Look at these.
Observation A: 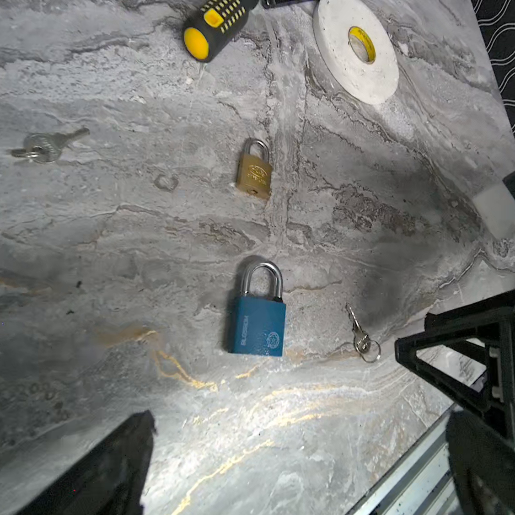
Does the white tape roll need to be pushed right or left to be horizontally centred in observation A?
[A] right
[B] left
B
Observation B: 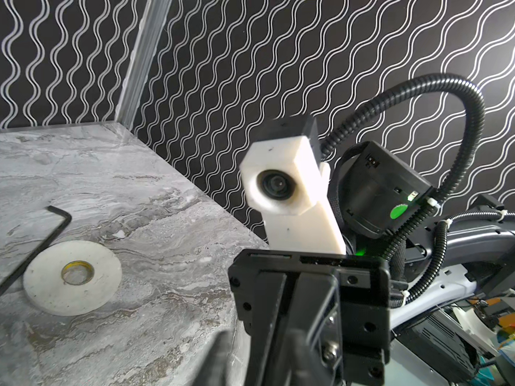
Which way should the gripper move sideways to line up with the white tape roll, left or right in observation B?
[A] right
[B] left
B
